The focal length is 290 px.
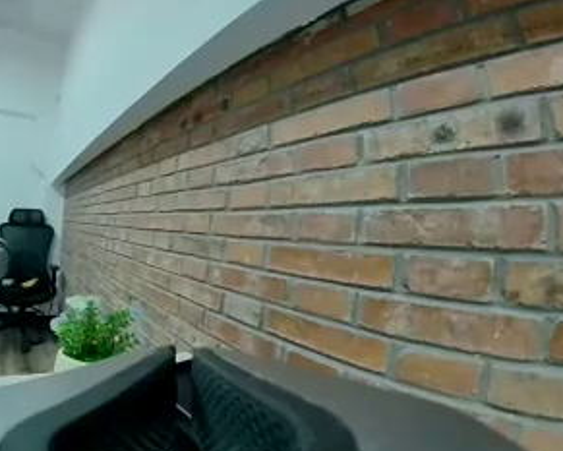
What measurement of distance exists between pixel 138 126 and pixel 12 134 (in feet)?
7.968

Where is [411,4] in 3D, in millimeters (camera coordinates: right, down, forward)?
(222, -323, 392)

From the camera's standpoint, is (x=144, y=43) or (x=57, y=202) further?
(x=57, y=202)

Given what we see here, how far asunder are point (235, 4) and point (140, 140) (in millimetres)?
763

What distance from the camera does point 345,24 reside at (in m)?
0.466

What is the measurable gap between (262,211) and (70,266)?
83.76 inches

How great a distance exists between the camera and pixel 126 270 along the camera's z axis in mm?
1042

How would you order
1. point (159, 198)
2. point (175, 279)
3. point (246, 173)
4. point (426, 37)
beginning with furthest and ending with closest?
point (159, 198) → point (175, 279) → point (246, 173) → point (426, 37)

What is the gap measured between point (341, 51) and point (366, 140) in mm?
169

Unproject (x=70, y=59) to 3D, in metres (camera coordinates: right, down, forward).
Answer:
(-1.857, -1.583, 1.963)

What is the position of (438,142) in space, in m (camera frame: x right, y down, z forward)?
(0.212, -0.104, 0.386)

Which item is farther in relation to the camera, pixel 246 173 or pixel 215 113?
pixel 215 113

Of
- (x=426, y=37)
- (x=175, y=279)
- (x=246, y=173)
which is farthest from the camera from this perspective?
(x=175, y=279)

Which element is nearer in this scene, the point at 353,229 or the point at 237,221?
the point at 353,229

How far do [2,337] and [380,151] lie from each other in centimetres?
306.0

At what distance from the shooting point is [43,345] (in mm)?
1834

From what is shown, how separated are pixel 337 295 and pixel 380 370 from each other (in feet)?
0.413

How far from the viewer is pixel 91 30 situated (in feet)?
4.563

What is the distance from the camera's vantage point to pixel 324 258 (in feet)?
1.610

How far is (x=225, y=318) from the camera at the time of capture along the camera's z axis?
63.4cm

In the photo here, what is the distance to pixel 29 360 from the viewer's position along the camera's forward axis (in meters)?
1.570

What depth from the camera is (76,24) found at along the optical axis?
1989 millimetres

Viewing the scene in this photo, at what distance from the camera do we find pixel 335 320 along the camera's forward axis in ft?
1.539
